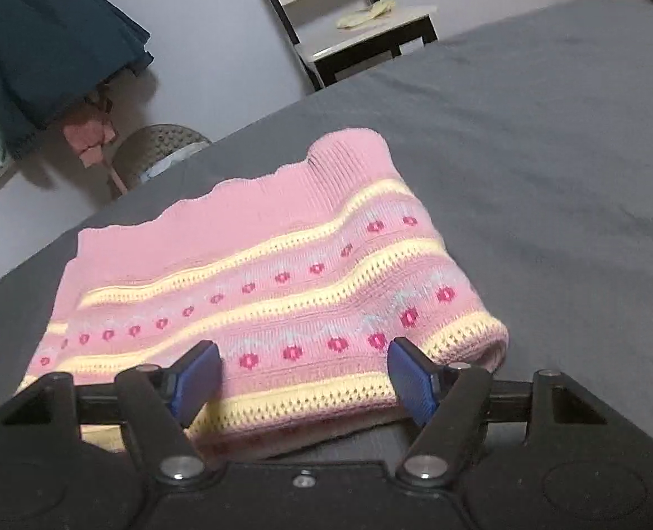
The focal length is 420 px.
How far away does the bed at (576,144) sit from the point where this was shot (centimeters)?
Approximately 21.9 centimeters

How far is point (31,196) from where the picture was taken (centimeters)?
Approximately 114.8 centimeters

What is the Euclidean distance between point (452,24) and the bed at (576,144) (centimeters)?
Approximately 158.8 centimeters

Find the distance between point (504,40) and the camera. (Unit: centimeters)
Approximately 39.9 centimeters

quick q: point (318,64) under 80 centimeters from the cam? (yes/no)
No

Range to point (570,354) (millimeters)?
Approximately 134 millimeters

